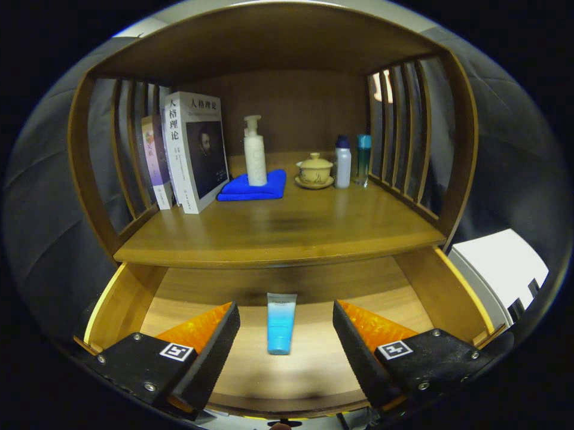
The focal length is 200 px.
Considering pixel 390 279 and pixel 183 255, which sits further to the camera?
pixel 390 279

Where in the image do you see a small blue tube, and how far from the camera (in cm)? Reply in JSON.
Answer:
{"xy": [281, 323], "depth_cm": 22.2}

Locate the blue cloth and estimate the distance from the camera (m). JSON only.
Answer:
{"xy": [253, 192], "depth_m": 0.383}

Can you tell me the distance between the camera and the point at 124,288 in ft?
0.65

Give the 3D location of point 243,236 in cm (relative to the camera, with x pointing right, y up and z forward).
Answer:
(-6.2, -3.4, 26.8)

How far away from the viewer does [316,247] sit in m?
0.24

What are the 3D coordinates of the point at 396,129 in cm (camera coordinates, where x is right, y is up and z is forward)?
(22.9, 21.0, 32.8)

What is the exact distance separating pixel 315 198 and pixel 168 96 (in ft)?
1.17

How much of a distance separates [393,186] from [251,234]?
0.33m

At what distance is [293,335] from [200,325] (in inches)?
7.03

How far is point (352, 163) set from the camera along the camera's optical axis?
0.46m

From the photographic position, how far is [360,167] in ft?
1.41

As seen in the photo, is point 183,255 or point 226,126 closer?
point 183,255

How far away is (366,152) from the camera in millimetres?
403

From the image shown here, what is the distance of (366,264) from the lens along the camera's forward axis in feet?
1.13

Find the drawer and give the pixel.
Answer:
[119, 299]

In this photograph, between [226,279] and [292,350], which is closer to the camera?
[292,350]

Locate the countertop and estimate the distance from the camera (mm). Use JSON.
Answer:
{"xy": [290, 230], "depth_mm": 277}

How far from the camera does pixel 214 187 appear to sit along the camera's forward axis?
395 mm

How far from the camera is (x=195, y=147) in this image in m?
0.31

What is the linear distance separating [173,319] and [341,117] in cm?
62.4
